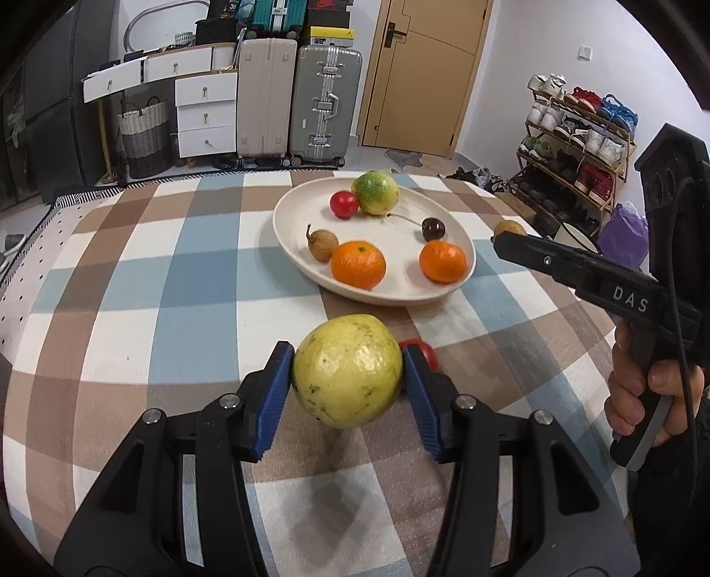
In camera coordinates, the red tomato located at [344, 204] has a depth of 12.5 inches.
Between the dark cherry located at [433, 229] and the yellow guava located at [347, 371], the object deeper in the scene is the dark cherry.
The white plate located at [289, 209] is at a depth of 11.9 inches.
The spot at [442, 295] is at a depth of 9.2 inches.
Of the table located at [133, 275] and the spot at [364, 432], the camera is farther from the table located at [133, 275].
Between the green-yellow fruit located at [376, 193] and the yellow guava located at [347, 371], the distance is 10.4 inches.
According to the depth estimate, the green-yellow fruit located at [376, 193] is 12.6 inches from the camera.
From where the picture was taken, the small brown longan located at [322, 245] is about 10.0 inches away.
